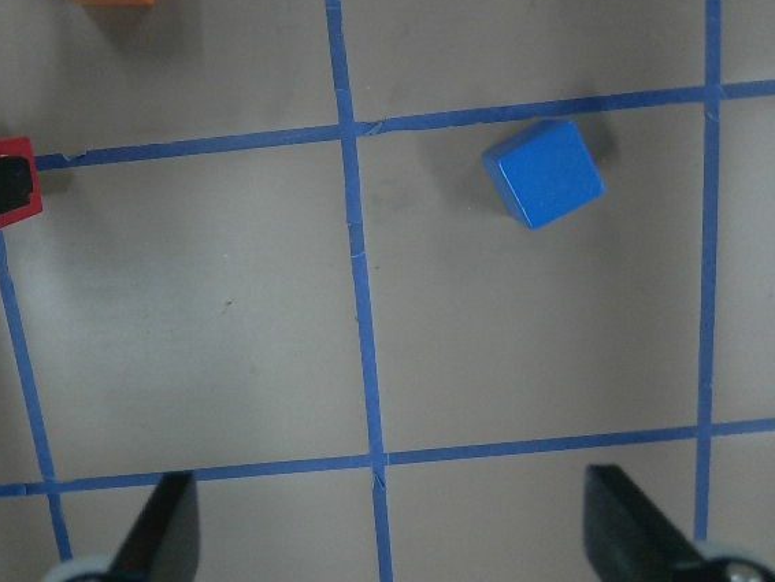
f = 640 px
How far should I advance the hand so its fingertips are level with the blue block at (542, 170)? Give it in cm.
22.2 cm.
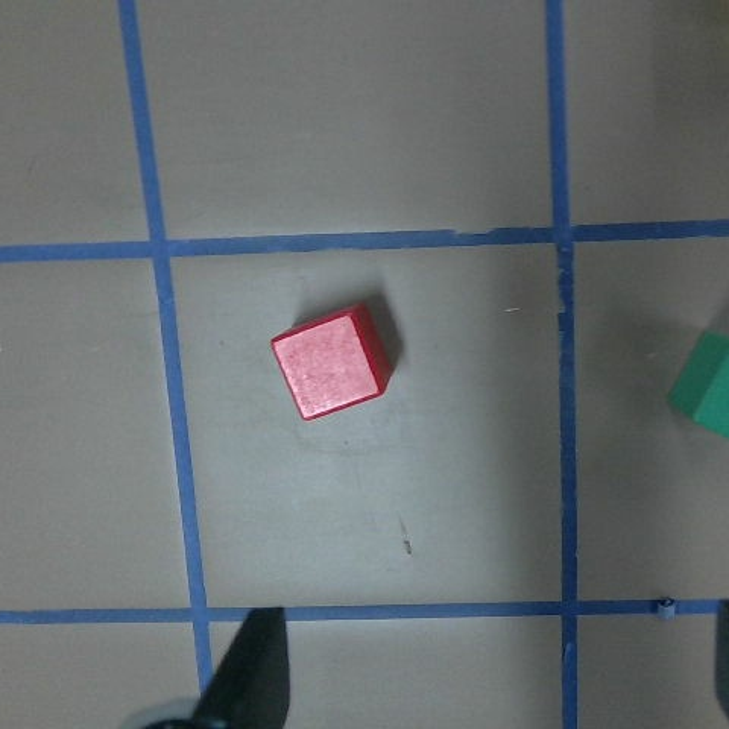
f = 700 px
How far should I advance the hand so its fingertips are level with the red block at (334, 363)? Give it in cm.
22.0 cm.
